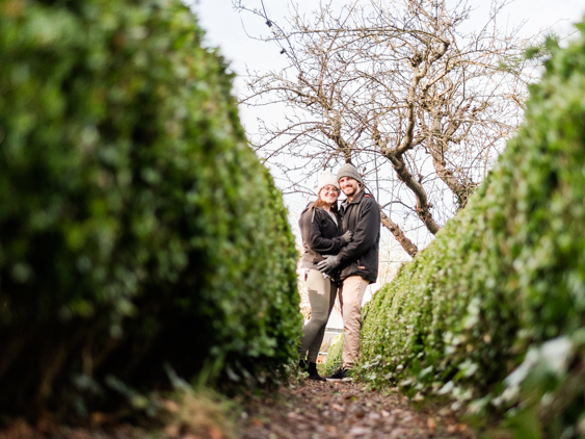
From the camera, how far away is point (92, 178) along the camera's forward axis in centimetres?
174

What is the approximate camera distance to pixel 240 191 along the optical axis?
10.00 ft

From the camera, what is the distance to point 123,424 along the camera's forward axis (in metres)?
2.30

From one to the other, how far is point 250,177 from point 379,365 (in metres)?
4.13

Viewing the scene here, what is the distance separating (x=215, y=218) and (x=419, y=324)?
283 centimetres

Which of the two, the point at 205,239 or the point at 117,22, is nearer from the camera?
the point at 117,22

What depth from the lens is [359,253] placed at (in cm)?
714

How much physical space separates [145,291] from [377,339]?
5483 millimetres

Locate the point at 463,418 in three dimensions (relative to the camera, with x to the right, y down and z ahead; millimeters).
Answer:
(938, 1088, 2941)

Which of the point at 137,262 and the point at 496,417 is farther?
the point at 496,417

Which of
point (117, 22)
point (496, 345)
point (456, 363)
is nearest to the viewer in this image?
point (117, 22)

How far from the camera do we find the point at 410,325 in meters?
5.17

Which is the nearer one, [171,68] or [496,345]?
[171,68]

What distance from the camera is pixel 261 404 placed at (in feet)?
12.4

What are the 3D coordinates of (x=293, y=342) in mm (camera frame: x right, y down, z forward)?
(16, 1168, 5222)

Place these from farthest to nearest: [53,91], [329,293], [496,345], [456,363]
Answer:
[329,293]
[456,363]
[496,345]
[53,91]

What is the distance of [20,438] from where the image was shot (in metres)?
1.89

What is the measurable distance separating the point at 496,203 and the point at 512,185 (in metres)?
0.21

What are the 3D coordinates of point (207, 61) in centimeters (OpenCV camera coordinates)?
(-48, -90, 317)

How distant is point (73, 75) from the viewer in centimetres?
167

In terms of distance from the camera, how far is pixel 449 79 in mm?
9796

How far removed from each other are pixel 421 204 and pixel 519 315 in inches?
340

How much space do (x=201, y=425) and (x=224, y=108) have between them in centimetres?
176
